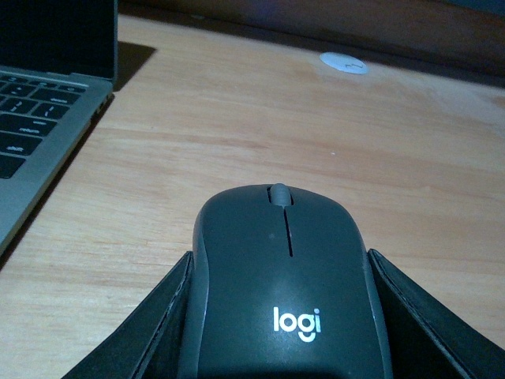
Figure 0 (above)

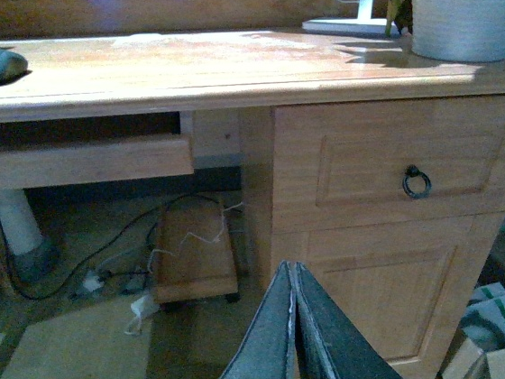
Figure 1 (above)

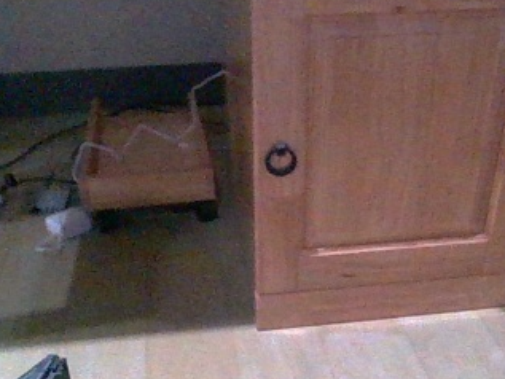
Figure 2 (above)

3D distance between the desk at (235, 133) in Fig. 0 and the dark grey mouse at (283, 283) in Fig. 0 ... 17 centimeters.
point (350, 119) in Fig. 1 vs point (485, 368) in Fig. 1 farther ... Point (485, 368) in Fig. 1.
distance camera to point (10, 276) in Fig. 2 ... 111 centimeters.
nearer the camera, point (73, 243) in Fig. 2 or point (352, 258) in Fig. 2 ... Point (352, 258) in Fig. 2.
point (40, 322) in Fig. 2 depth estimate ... 99 centimeters.
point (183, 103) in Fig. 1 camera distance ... 41 centimeters.
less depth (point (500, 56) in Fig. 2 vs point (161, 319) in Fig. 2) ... Point (500, 56) in Fig. 2.
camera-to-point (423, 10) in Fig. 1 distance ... 53 centimeters.
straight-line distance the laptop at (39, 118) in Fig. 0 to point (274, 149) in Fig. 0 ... 15 centimeters.
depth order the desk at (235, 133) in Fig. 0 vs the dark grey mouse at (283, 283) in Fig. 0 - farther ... The desk.
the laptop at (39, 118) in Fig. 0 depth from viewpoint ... 19 centimeters.
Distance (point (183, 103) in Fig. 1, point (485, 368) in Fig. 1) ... 87 centimeters.
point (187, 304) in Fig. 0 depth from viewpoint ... 8 centimeters.
